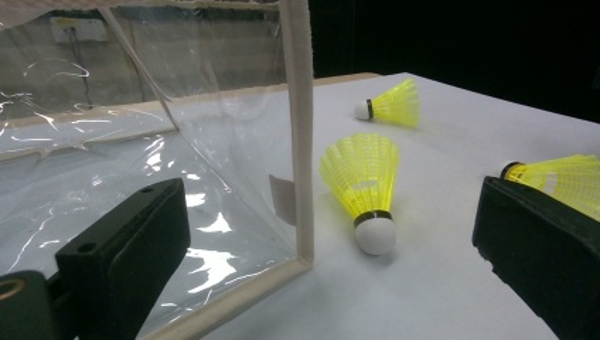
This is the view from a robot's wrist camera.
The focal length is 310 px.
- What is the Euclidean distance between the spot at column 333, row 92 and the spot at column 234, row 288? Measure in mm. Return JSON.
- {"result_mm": 420}
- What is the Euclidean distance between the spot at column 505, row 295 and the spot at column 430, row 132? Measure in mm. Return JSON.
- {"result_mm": 258}
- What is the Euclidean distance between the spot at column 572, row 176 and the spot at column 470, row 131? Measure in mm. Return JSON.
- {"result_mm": 198}
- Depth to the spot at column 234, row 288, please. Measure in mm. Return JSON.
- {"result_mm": 164}
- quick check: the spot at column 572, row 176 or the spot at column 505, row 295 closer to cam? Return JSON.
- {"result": "spot at column 505, row 295"}
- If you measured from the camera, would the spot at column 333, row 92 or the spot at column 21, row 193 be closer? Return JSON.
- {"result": "spot at column 21, row 193"}
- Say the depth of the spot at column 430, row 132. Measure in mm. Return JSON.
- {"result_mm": 404}
